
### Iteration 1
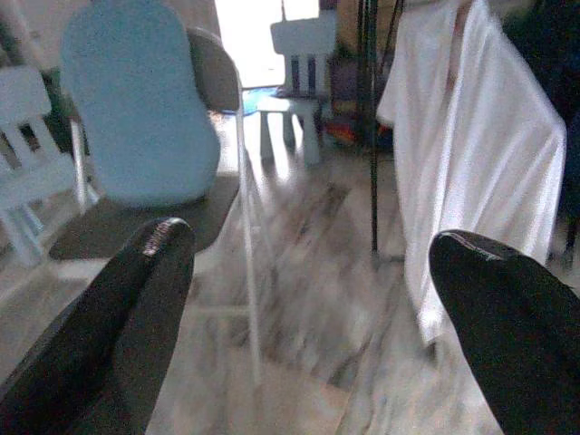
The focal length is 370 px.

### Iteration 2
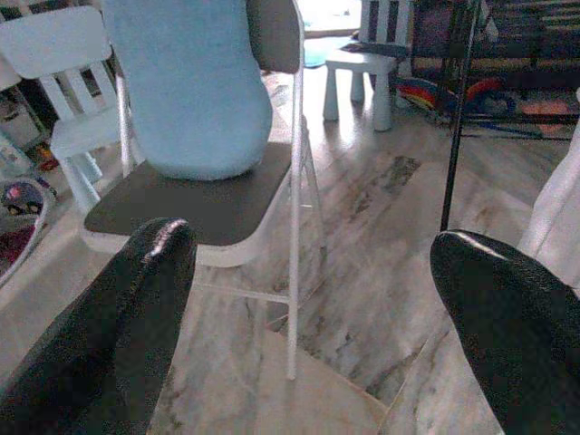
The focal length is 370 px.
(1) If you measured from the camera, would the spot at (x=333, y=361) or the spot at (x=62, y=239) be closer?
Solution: Going with the spot at (x=333, y=361).
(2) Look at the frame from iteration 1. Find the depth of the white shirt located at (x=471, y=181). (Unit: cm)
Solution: Roughly 54.5 centimeters from the viewpoint.
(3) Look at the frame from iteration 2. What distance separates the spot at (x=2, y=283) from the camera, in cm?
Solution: 121.5 centimeters from the camera.
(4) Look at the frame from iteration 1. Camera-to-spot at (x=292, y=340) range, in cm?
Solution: Roughly 100.2 centimeters from the viewpoint.
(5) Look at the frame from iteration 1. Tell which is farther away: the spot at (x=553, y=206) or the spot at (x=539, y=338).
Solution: The spot at (x=553, y=206), by depth.
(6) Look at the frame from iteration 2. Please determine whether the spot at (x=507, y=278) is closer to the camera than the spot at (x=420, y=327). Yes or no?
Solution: yes
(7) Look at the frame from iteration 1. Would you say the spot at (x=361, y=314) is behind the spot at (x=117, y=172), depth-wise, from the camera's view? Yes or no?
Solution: yes
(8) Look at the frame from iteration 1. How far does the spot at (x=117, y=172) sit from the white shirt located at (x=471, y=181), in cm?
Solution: About 71.9 centimeters, straight-line.
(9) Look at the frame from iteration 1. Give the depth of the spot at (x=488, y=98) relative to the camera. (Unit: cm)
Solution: I'd say 49.3 centimeters.
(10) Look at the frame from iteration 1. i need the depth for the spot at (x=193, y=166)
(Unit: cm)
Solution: It's roughly 82.2 centimeters from the lens.
